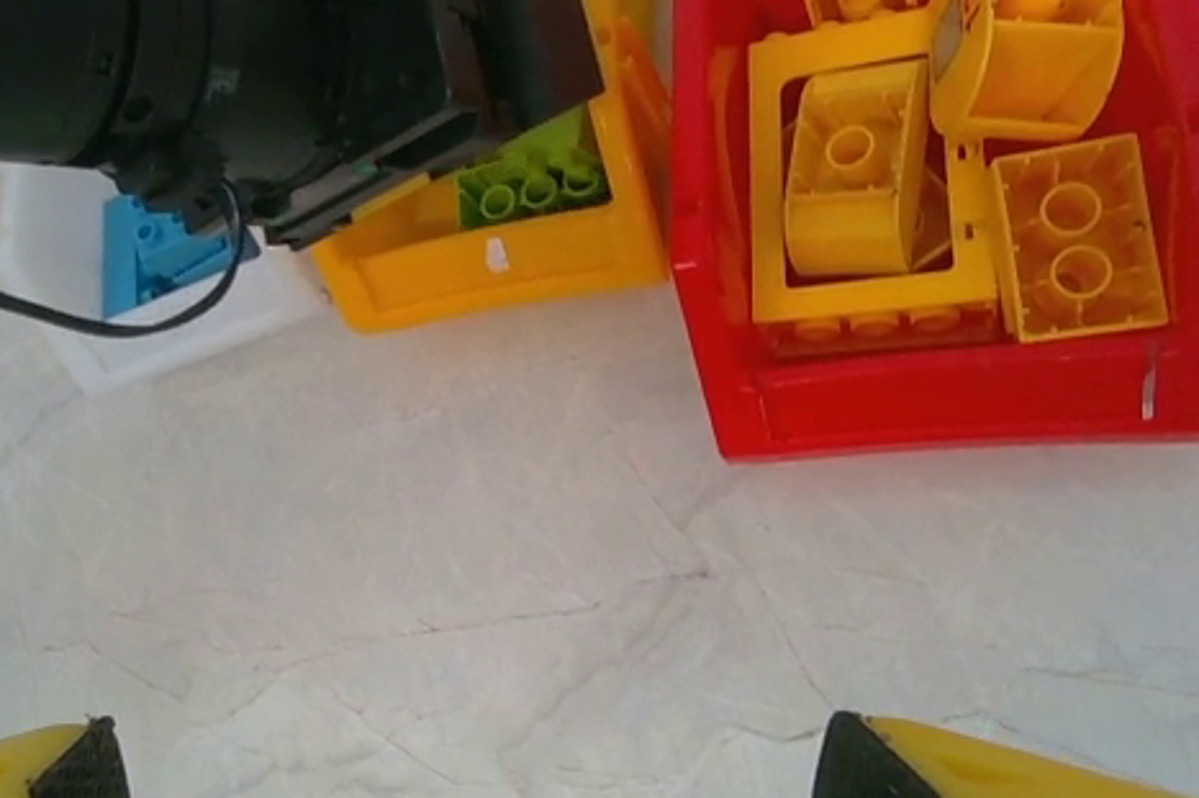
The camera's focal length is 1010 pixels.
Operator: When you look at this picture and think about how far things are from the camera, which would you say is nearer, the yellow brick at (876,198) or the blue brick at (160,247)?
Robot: the yellow brick
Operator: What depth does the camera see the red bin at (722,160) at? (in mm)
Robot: 281 mm
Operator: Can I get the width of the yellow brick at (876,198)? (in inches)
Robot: 1.4 in
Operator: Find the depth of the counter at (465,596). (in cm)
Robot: 34.8 cm
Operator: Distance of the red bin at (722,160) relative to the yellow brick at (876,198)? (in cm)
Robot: 4.2 cm
